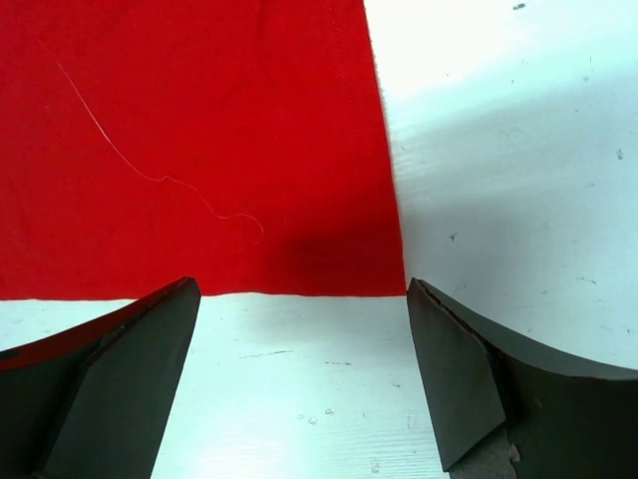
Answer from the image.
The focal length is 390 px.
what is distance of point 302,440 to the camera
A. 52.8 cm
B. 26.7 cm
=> B
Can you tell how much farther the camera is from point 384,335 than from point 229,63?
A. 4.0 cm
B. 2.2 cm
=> A
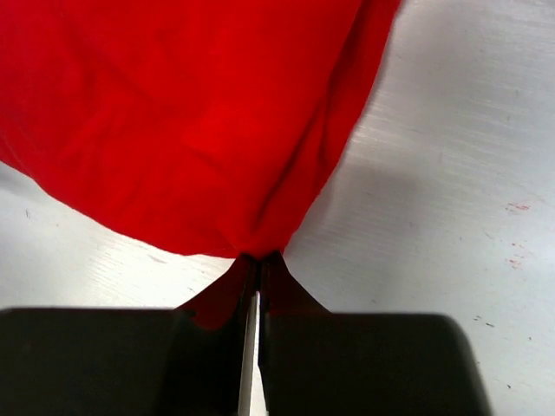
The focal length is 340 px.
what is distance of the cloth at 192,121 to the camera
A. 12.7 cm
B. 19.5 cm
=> A
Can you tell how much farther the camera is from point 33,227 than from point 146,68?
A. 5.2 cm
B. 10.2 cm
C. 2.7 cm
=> B
